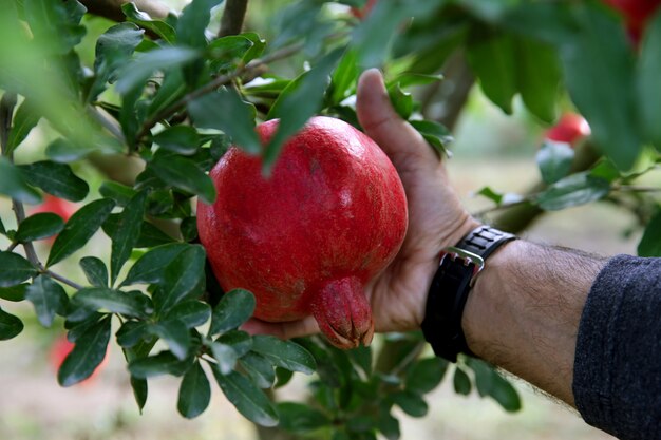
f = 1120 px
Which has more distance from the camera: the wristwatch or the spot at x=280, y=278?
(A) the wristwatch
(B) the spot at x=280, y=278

A

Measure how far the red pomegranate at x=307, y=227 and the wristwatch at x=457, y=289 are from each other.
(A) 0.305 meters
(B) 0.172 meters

B

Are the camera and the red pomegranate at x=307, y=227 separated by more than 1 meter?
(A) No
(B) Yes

A

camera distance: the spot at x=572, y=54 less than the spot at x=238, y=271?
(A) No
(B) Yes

B

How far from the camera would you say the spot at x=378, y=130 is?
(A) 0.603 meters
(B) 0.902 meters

A

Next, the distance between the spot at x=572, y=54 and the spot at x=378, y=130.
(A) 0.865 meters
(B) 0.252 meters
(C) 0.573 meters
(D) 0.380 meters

B

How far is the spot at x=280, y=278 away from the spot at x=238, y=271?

0.020 meters

